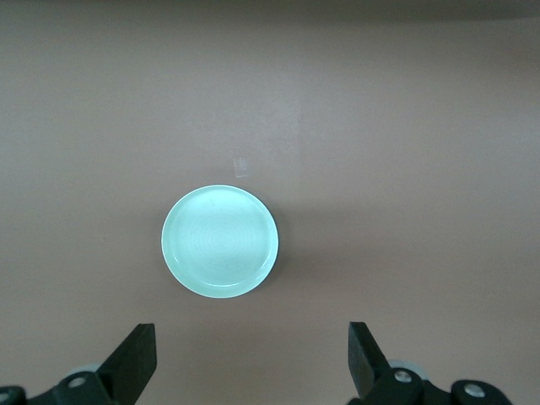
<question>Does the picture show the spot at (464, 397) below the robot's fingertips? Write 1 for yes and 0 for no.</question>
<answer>1</answer>
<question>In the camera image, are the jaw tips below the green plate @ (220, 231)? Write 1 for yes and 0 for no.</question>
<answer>1</answer>
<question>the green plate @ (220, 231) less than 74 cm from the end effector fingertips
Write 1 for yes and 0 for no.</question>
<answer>1</answer>
